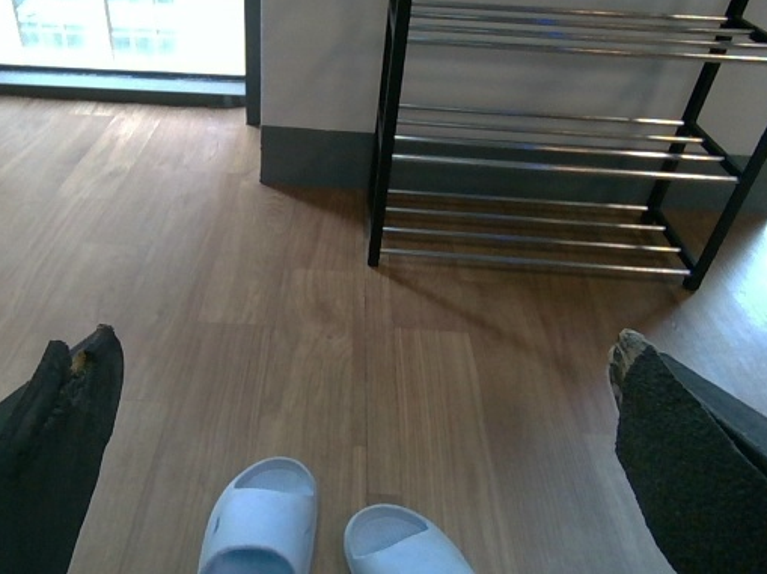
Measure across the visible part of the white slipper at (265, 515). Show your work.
Physical size ≈ 9.3 cm
Edge pixels: (211, 515), (315, 515)
Apparent size = 315 − 211 = 104 px
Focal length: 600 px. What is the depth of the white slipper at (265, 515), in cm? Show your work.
Distance = focal length × physical size ÷ apparent size = 600 × 9.3 ÷ 104 = 53.7 cm
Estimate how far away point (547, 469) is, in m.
0.63
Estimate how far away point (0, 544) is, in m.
0.07
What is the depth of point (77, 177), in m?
1.11
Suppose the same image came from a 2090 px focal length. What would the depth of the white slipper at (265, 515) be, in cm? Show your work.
Distance = focal length × physical size ÷ apparent size = 2090 × 9.3 ÷ 104 = 186.9 cm
